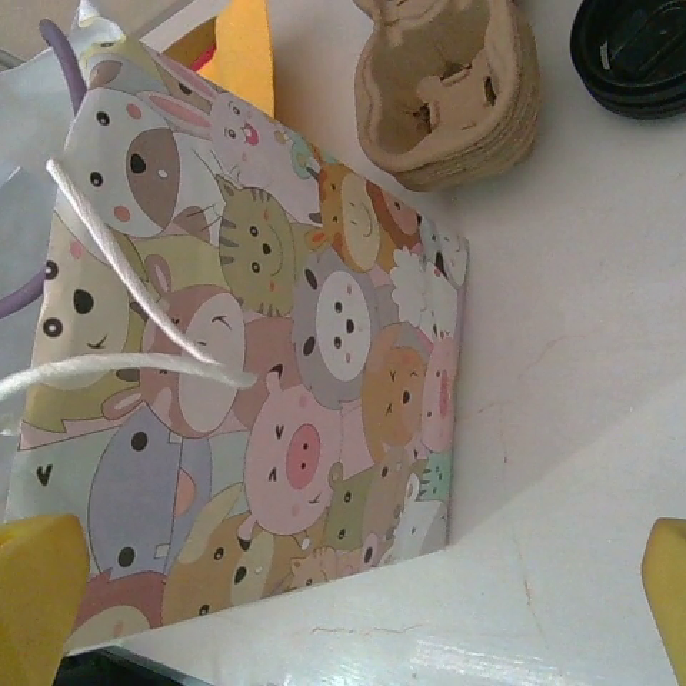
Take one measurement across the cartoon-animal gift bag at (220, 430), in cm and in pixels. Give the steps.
Real span: about 18.0 cm
Opposite edges: (157, 626), (312, 146)
Span in pixels = sqrt((312 - 157)^2 + (626 - 146)^2) = 504 px
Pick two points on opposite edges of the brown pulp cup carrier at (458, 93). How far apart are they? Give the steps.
Real span: about 11.0 cm
Opposite edges: (356, 95), (539, 93)
Span in pixels = sqrt((539 - 356)^2 + (95 - 93)^2) = 183 px
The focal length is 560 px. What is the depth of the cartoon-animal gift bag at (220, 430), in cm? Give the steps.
Distance from the camera = focal length * real span / span in pixels = 560 * 18.0 / 504 = 20.0 cm
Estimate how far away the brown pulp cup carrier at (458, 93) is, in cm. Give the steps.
Distance from the camera = focal length * real span / span in pixels = 560 * 11.0 / 183 = 33.7 cm
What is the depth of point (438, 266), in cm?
32.6
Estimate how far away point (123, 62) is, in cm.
14.8
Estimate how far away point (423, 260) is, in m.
0.311
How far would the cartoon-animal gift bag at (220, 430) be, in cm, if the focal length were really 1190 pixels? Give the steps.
Distance from the camera = focal length * real span / span in pixels = 1190 * 18.0 / 504 = 42.5 cm
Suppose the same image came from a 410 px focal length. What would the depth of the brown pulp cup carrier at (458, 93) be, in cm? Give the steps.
Distance from the camera = focal length * real span / span in pixels = 410 * 11.0 / 183 = 24.6 cm
